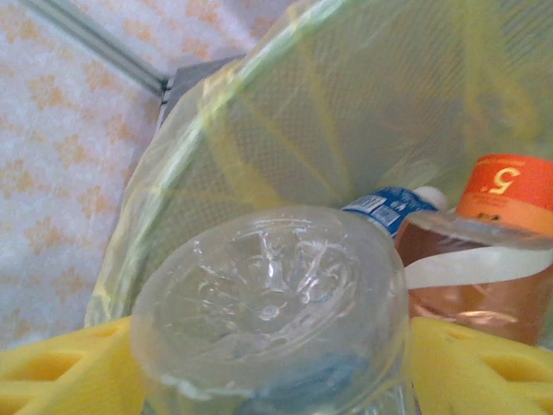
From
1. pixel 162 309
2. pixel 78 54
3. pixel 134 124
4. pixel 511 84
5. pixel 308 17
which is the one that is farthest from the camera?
pixel 134 124

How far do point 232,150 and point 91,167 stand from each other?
546mm

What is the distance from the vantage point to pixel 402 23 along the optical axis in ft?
0.401

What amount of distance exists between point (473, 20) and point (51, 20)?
23.86 inches

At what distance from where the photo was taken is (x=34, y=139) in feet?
1.670

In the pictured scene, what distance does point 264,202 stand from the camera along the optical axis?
0.168 meters

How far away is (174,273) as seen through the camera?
93mm

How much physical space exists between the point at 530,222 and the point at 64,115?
62.5 centimetres

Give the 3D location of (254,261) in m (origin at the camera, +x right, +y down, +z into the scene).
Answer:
(-0.007, 0.016, 0.097)

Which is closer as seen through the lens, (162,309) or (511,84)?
(162,309)

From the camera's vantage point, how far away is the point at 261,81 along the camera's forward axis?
0.128 metres

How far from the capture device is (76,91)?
55.6 cm

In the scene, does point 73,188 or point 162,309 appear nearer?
point 162,309

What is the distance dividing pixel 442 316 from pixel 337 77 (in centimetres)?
9.9

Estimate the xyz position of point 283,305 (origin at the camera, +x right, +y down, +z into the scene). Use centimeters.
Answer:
(0.1, 2.6, 8.8)

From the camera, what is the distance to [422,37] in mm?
127

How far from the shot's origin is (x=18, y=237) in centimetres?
50.0

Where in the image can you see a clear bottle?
(268, 294)
